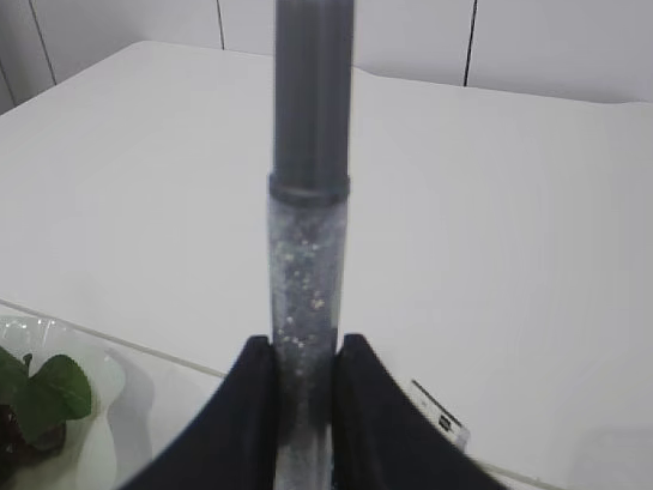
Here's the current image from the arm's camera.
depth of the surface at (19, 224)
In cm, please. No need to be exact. 60 centimetres.
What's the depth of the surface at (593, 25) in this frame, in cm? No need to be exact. 72 centimetres.
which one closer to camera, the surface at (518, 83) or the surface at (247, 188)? The surface at (247, 188).
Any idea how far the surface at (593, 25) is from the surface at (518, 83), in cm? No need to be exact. 11 centimetres.
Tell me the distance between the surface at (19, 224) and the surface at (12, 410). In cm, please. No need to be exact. 31 centimetres.
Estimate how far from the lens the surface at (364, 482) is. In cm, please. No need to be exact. 8 centimetres.
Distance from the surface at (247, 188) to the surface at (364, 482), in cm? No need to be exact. 57 centimetres.
